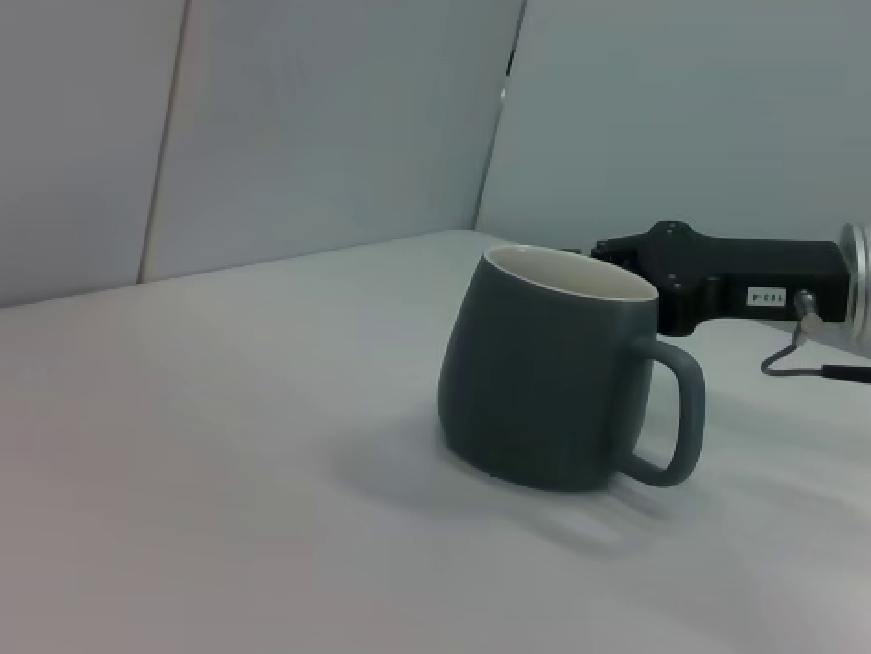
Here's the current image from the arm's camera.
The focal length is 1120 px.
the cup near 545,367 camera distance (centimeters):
47.2
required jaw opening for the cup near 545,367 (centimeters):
11.6
